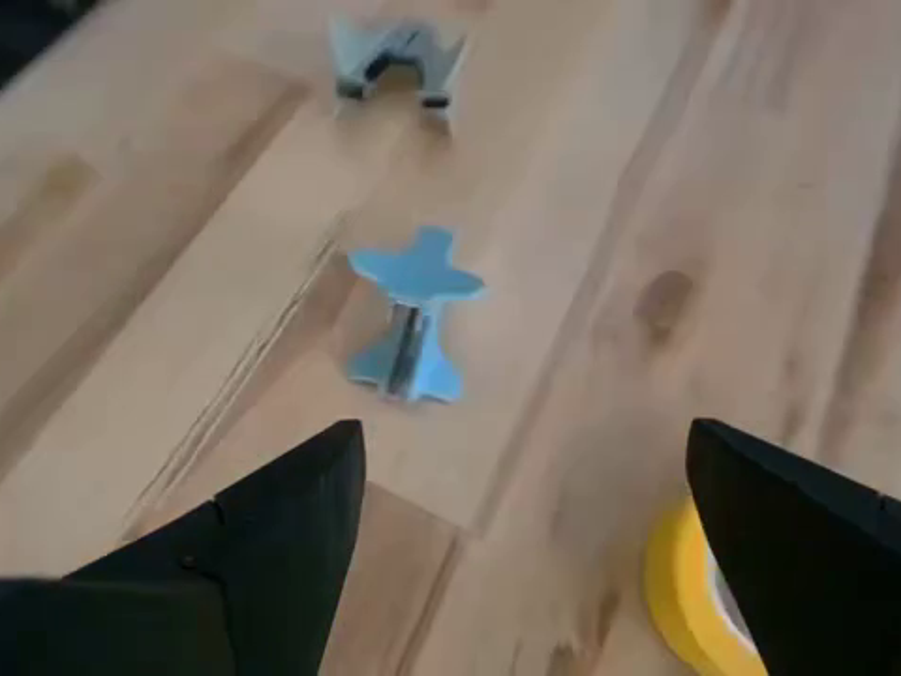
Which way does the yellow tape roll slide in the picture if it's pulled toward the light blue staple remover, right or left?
left

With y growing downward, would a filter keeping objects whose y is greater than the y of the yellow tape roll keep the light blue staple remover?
no

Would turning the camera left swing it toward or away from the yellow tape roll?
away from

